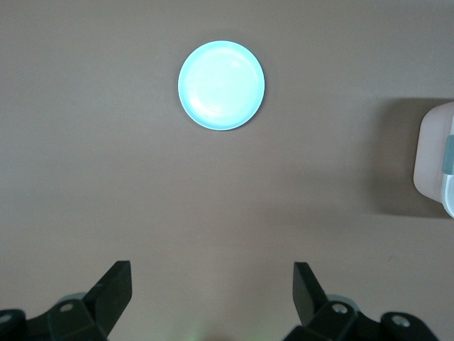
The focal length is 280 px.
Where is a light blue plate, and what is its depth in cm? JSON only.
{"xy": [221, 79], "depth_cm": 59.1}
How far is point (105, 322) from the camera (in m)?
0.12
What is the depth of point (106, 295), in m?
0.12
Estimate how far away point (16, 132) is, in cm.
64.5
